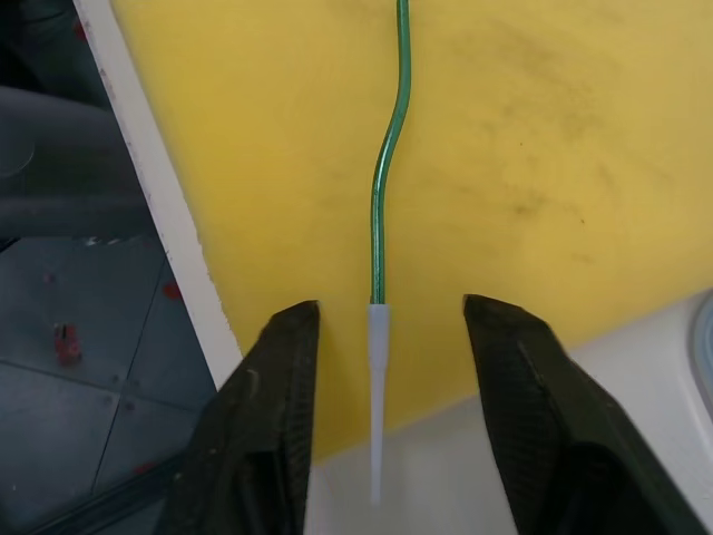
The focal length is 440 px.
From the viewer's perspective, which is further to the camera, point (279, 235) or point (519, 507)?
point (279, 235)

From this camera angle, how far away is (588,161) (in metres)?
0.128

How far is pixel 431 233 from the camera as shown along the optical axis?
11.5 centimetres

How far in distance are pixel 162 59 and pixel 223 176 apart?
3.8 cm

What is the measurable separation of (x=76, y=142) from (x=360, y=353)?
11.03 inches

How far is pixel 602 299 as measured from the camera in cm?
12.4

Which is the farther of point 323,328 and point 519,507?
point 323,328

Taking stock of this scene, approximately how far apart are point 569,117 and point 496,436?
0.099 m

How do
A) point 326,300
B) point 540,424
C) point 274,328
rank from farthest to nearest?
point 326,300
point 274,328
point 540,424

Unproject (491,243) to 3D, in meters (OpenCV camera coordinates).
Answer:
(0.037, -0.006, 0.119)

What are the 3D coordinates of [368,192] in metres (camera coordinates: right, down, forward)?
(0.003, -0.019, 0.112)

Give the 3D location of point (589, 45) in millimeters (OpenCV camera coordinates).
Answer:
(73, -69, 135)

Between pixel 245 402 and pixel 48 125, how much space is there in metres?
0.302

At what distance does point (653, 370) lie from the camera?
13.0cm

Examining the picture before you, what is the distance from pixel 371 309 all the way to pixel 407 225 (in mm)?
27

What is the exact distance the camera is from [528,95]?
129 mm

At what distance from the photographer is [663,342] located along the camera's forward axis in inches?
5.13

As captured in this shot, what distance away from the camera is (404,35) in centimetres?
12.2

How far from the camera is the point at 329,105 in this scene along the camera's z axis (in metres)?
0.116

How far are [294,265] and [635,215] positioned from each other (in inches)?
3.99

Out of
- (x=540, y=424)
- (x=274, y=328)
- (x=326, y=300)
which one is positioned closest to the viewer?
(x=540, y=424)

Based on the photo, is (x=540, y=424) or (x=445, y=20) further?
(x=445, y=20)

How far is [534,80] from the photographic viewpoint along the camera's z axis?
13.0cm
